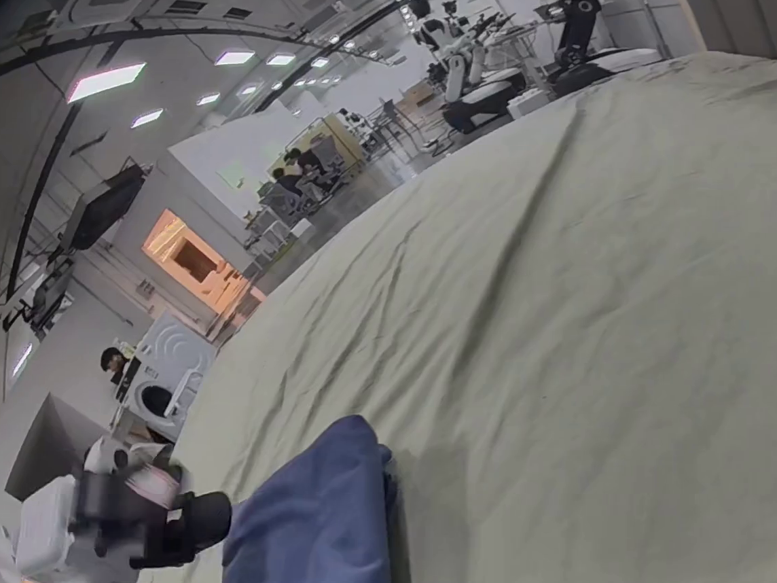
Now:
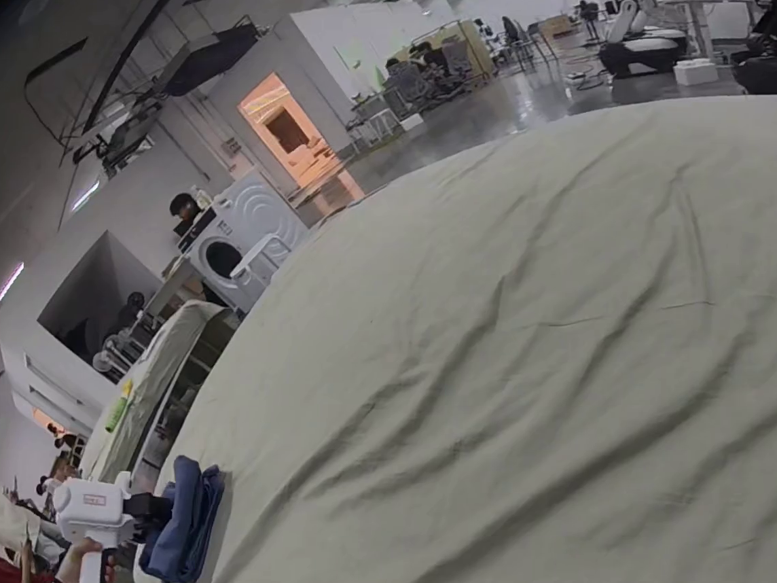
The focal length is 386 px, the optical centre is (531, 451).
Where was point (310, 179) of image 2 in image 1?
[225, 303]
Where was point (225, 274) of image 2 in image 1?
[161, 413]
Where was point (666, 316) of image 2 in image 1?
[353, 359]
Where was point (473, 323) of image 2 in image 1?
[271, 408]
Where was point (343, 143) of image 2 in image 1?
[246, 263]
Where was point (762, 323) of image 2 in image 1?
[402, 335]
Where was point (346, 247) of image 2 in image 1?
[227, 372]
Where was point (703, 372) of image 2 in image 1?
[359, 389]
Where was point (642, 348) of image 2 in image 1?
[336, 388]
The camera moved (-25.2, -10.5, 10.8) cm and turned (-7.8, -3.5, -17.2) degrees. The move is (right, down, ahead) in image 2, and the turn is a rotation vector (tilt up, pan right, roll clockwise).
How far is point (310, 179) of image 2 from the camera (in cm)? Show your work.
Same point in image 1: (225, 303)
Lens distortion: too large to triangulate
Depth by eye ≈ 522.1 cm
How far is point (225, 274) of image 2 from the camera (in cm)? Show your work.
Same point in image 1: (161, 413)
Lens distortion: too large to triangulate
Depth by eye ≈ 195.2 cm
